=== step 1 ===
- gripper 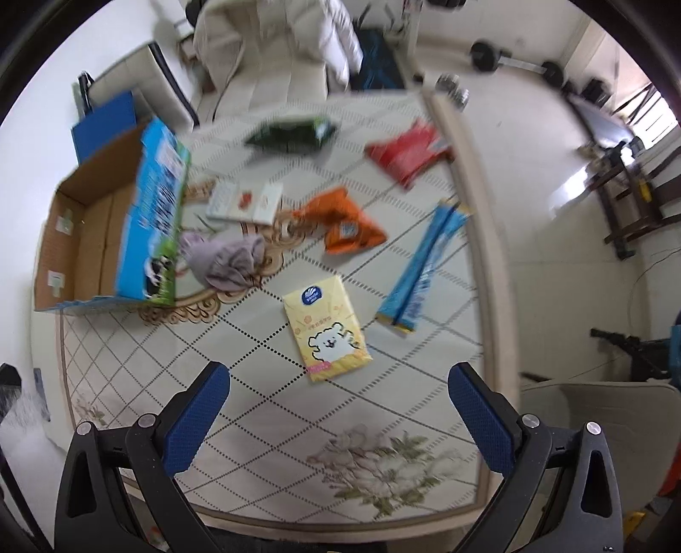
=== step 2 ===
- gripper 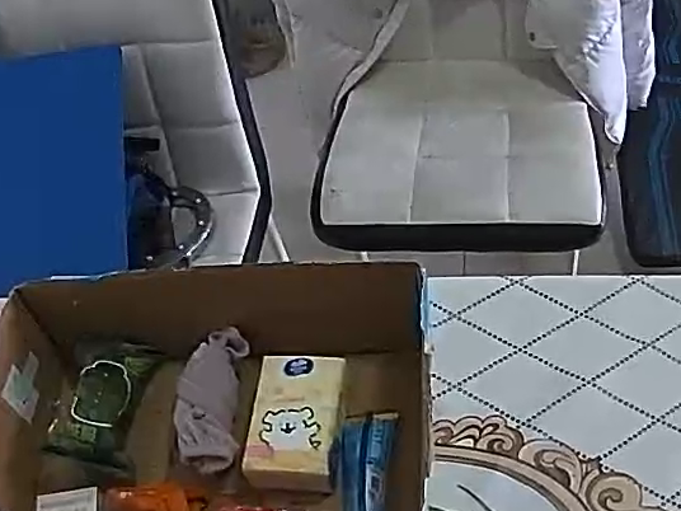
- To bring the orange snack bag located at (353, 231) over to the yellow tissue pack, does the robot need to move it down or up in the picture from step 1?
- down
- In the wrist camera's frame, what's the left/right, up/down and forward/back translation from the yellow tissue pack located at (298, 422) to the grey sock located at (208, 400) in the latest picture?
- 7.5cm to the left, 1.4cm up, 3.0cm forward
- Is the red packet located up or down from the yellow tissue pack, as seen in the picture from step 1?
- up
